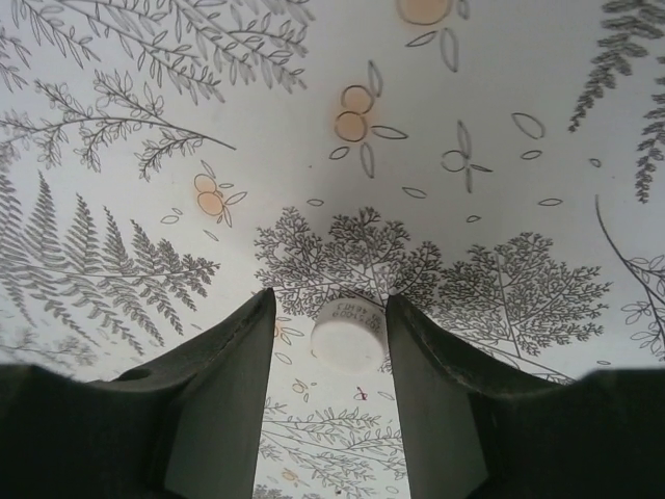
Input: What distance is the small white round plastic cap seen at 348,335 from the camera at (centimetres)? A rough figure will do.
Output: ~15 cm
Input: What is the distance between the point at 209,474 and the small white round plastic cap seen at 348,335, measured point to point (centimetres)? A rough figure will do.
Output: ~8 cm
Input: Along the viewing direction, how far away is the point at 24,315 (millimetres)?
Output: ~230 mm
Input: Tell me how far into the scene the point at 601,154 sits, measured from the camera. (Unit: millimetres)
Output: ~105 mm
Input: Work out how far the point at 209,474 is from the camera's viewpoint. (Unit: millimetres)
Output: ~75 mm
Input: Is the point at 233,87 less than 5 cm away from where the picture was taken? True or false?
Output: false
